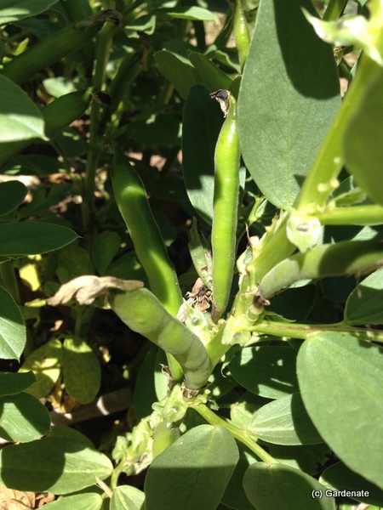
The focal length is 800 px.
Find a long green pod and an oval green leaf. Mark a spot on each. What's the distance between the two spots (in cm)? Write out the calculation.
Long green pod: at (225, 208), depth ≈ 36.6 cm
Oval green leaf: at (284, 422), depth ≈ 40.6 cm
Offset in the image plane ≈ 11.1 cm
Depth offset = 40.6 − 36.6 = 4.0 cm
Distance = √(offset in the image plane² + depth offset²) = √(11.1² + 4.0²) = 11.8 cm
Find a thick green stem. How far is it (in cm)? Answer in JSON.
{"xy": [95, 125], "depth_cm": 51.6}
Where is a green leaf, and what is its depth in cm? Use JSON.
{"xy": [199, 148], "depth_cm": 42.1}
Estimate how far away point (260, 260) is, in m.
0.346
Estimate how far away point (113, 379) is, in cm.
55.4
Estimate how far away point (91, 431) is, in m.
0.542
